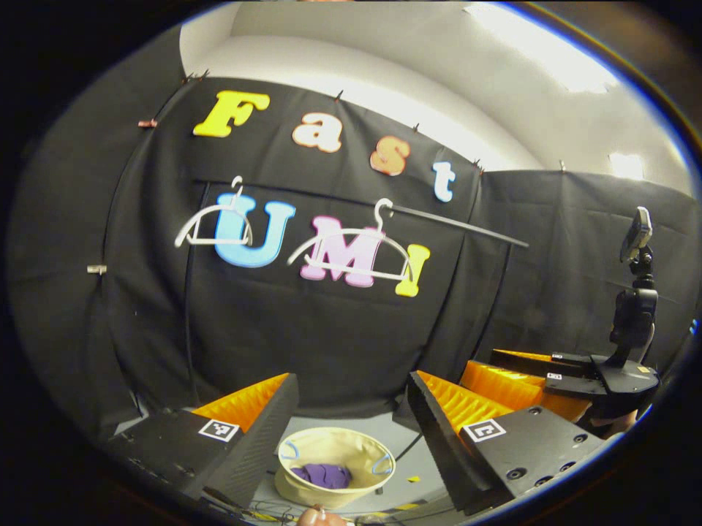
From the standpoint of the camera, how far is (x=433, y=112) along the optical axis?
1283 mm

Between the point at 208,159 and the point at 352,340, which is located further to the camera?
the point at 352,340

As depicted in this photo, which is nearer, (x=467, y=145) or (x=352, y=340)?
(x=352, y=340)

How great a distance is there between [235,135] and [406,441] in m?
1.971

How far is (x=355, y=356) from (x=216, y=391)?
0.771 m

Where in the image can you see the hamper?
(333, 467)

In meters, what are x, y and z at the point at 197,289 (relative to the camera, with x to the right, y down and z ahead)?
(-0.644, 0.123, 0.818)

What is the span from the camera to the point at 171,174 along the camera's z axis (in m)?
0.703

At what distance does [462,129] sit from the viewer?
4.546 feet

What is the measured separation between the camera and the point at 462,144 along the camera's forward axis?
1.387m

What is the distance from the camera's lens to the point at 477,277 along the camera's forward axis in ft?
3.665

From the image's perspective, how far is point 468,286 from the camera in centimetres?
114.9

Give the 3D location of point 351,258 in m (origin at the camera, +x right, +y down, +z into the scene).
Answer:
(0.002, -0.021, 1.045)

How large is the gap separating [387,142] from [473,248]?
78.3 cm

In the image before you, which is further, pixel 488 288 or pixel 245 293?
pixel 488 288

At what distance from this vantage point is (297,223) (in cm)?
94.3

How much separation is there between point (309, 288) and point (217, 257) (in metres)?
0.422

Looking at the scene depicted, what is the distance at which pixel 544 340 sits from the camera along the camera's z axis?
777 mm
